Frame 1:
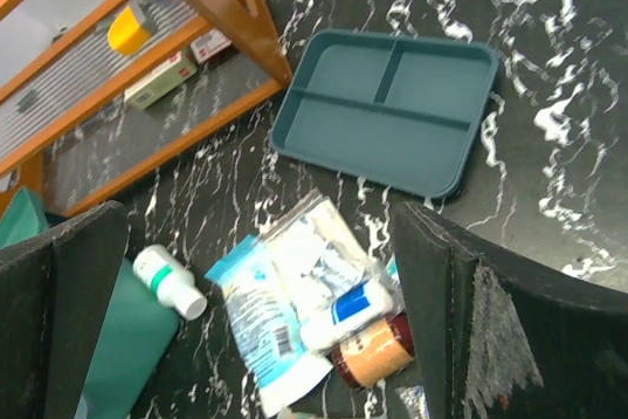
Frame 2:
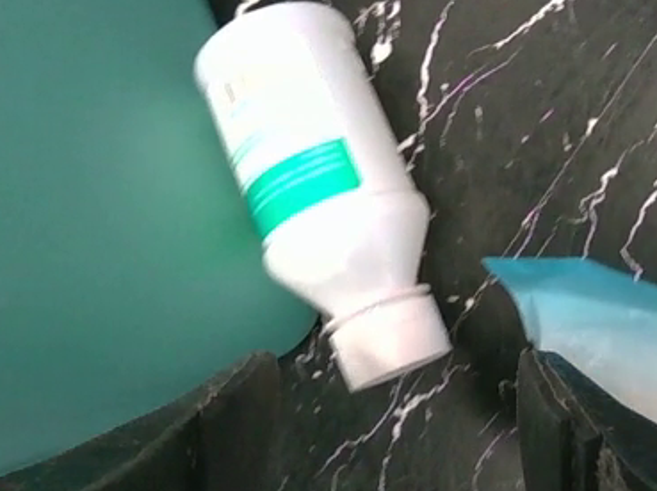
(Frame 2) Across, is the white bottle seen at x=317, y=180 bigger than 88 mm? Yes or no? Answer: no
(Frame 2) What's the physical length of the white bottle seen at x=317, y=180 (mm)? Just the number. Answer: 100
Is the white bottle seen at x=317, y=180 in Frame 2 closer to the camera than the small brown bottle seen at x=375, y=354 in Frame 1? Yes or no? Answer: yes
